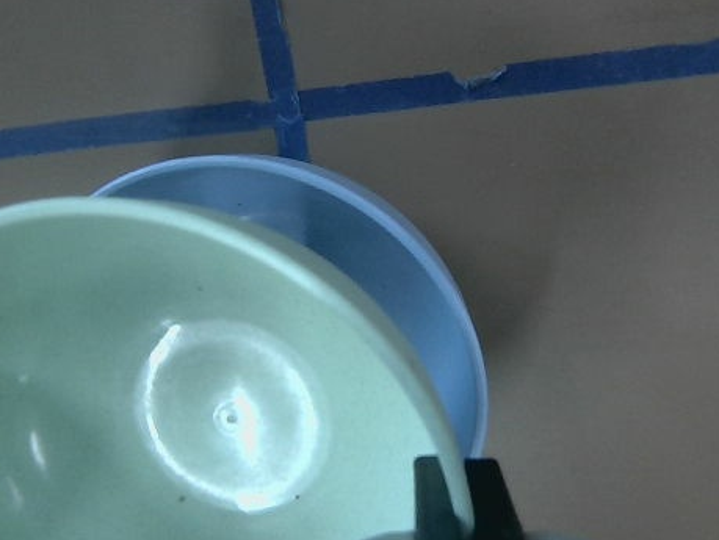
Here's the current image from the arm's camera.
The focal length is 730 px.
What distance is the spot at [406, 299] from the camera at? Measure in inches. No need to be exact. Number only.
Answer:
9
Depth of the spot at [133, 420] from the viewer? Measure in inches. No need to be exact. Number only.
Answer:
8
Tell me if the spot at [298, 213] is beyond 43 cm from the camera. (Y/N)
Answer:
N
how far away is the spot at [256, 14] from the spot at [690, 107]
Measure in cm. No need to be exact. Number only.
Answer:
13
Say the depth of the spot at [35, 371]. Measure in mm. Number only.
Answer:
176
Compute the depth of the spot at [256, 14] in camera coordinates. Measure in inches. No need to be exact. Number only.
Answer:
9
